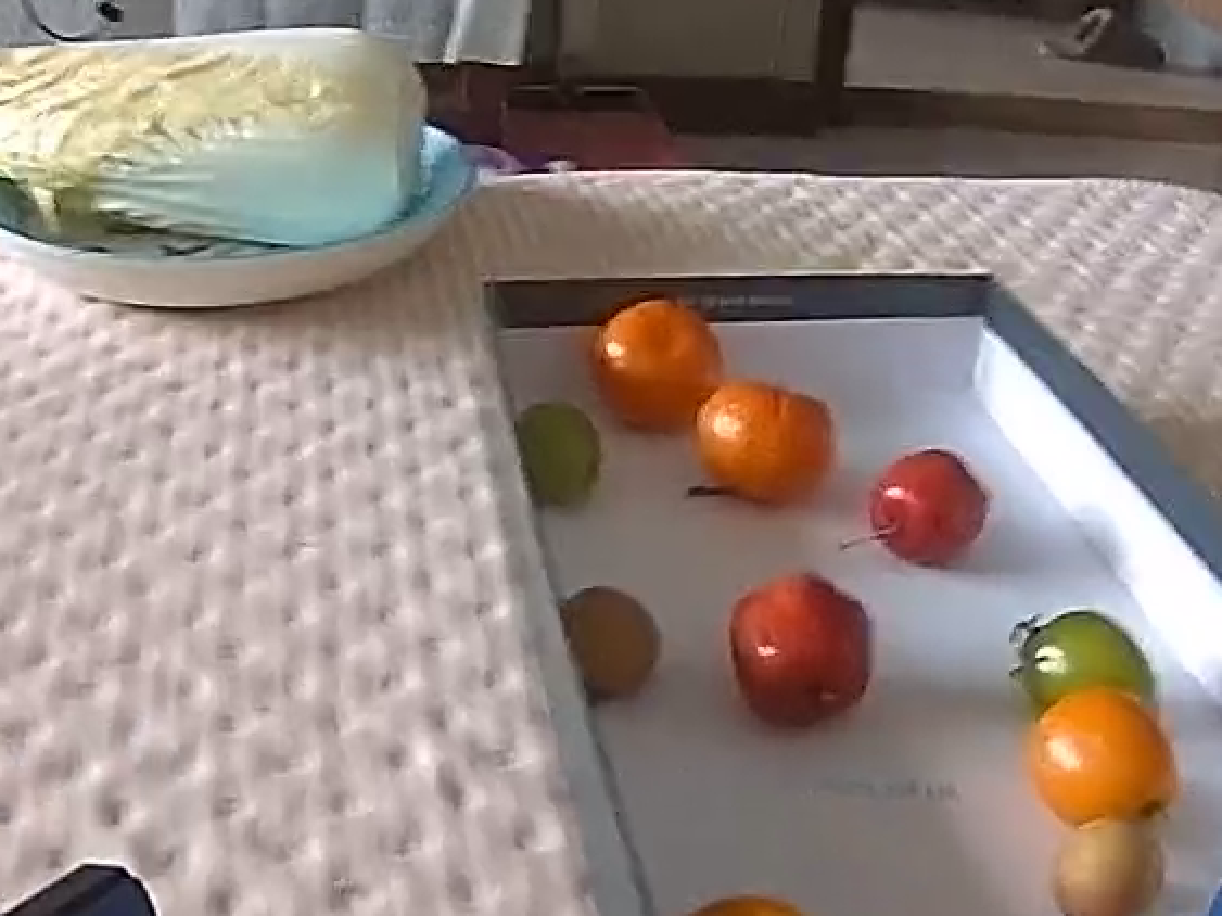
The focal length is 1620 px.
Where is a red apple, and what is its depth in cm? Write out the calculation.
Position in the image: (791, 639)
Endpoints: (784, 578), (820, 721)
Size in pixels = √((820 − 784)² + (721 − 578)²) = 147 px
Actual size ≈ 3.4 cm
Depth = focal length × actual size / size in pixels = 1620 × 3.4 / 147 = 37.5 cm
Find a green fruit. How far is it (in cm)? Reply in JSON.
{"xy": [1079, 647], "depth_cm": 37.2}
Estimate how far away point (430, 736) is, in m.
0.370
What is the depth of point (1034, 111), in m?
2.772
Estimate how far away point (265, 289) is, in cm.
55.5
